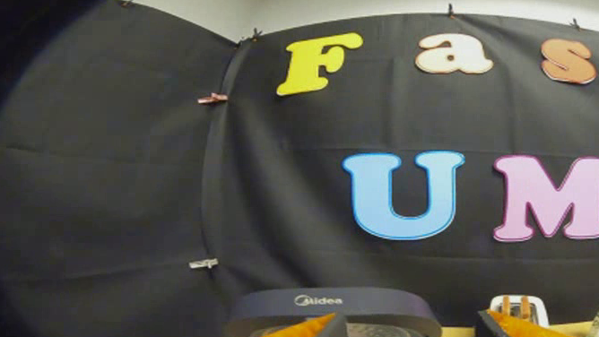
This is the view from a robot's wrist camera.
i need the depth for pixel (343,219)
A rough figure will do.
approximately 82 centimeters

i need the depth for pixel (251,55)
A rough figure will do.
approximately 101 centimeters

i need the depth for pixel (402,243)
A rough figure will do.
approximately 74 centimeters

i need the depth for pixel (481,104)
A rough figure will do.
approximately 66 centimeters

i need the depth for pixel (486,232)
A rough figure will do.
approximately 63 centimeters

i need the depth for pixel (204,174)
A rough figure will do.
approximately 104 centimeters

